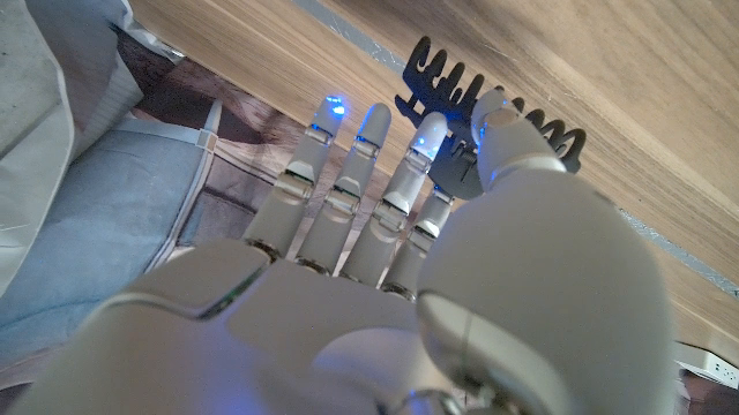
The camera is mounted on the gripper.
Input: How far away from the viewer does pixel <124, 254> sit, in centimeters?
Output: About 38 centimeters
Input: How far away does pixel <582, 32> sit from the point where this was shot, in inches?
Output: About 6 inches
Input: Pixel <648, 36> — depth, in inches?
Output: About 6 inches
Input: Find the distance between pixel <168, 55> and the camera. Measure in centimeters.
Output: About 42 centimeters
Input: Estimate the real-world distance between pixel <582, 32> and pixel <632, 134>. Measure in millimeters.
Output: About 100 millimeters
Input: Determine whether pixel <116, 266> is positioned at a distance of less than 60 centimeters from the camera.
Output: Yes
